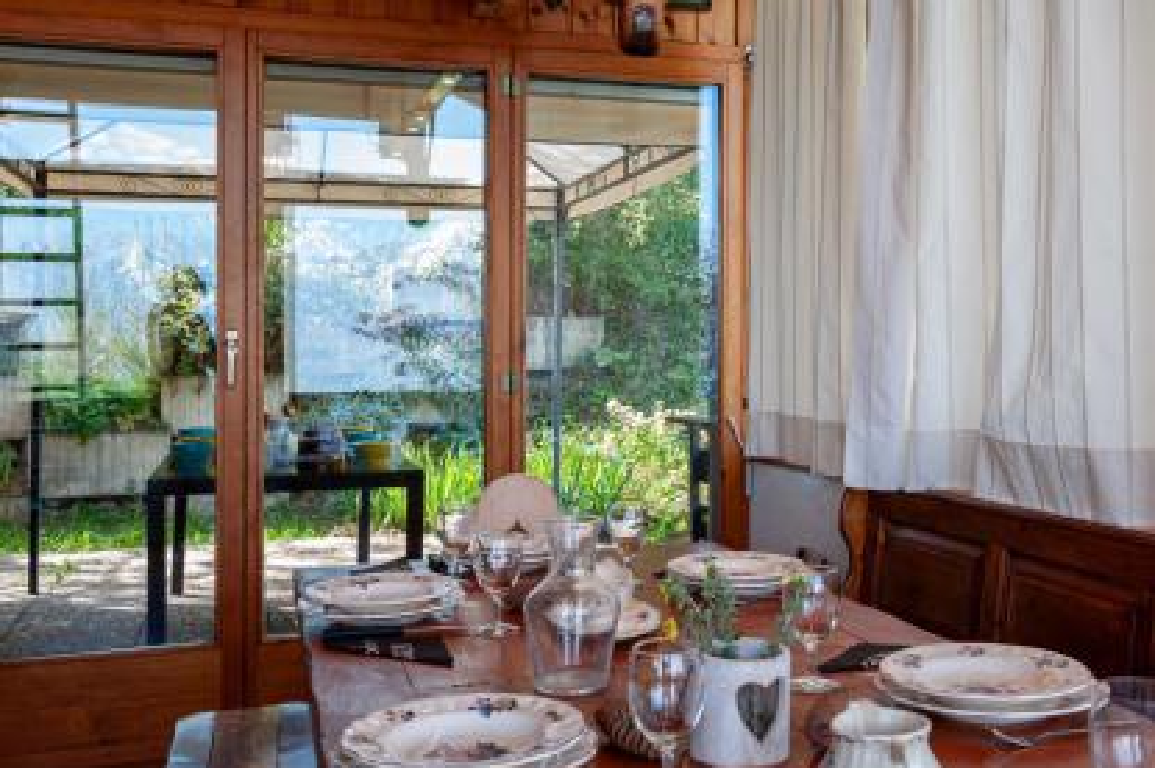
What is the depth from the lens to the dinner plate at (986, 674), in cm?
159.8
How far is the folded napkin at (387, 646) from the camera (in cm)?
193.0
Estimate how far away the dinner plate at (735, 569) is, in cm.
230.9
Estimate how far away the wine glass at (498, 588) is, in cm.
197.9
